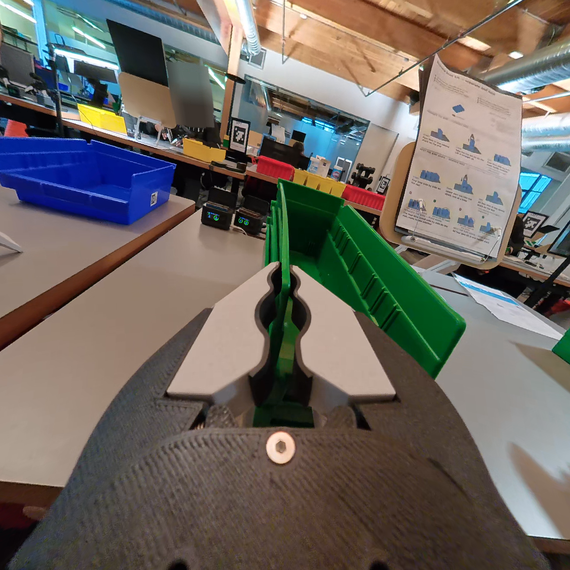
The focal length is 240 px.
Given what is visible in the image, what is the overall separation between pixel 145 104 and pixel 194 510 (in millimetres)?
2161

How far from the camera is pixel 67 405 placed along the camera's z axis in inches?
7.63

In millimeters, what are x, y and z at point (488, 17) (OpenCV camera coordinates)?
(2306, -3029, 2706)

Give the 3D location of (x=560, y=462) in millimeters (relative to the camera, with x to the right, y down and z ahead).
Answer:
(337, 217, 292)

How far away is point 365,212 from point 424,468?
2118 mm

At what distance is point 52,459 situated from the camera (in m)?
0.164

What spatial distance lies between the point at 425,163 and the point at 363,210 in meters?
1.372

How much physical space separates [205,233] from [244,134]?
94.54 inches

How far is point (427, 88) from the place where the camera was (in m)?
0.567

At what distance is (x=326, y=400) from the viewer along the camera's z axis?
69 mm

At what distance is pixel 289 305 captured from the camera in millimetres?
250

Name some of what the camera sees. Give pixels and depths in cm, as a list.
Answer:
- blue bin (83, 179): 60.1 cm
- grey table (154, 308): 31.6 cm

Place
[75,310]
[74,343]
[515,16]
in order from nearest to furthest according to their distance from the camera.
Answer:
1. [74,343]
2. [75,310]
3. [515,16]

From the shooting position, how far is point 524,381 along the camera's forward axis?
43.1cm

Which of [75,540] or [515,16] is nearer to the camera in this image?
[75,540]

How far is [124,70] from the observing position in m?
1.469

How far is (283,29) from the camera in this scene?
461.7 centimetres

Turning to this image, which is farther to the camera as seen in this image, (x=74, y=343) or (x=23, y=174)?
(x=23, y=174)
